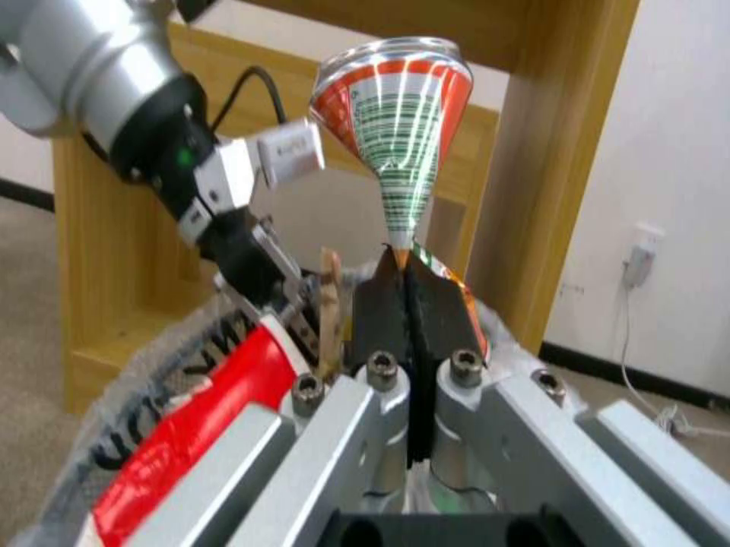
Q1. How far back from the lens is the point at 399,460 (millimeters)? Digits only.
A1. 94

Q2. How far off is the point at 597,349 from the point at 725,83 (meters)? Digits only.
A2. 0.641

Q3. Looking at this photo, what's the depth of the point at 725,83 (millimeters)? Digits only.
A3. 981

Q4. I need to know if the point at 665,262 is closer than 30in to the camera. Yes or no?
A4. no

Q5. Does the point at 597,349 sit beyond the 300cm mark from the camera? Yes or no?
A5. no

